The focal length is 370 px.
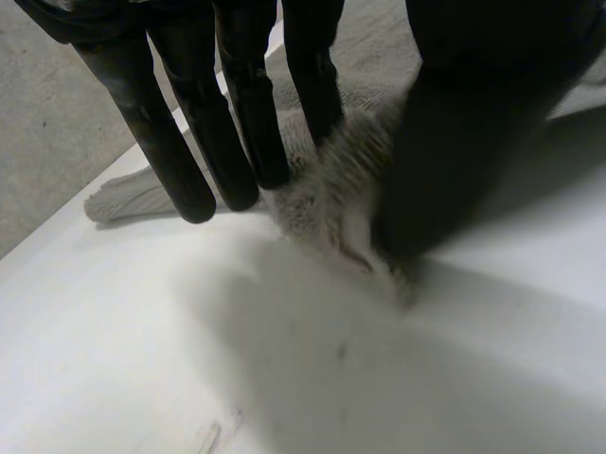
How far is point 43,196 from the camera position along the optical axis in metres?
0.555

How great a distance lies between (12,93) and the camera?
20.18 inches

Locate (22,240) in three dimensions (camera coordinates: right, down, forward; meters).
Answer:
(-0.419, 0.016, 0.548)

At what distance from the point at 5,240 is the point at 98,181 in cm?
15.2

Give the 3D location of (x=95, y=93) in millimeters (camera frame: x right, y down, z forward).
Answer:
(-324, -213, 572)

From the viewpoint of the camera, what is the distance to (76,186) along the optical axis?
22.79 inches

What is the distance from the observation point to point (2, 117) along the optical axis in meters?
0.510

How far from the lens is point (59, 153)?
21.98 inches

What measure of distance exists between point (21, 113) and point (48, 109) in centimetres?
3.4

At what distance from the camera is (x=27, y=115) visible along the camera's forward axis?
52.7 cm

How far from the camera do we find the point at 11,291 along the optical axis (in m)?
0.389

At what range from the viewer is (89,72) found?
0.563 m

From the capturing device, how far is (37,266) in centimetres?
40.6

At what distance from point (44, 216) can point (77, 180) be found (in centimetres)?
7.1

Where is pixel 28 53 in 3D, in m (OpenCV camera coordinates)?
(-0.385, -0.248, 0.515)

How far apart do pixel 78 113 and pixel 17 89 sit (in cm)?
7.5
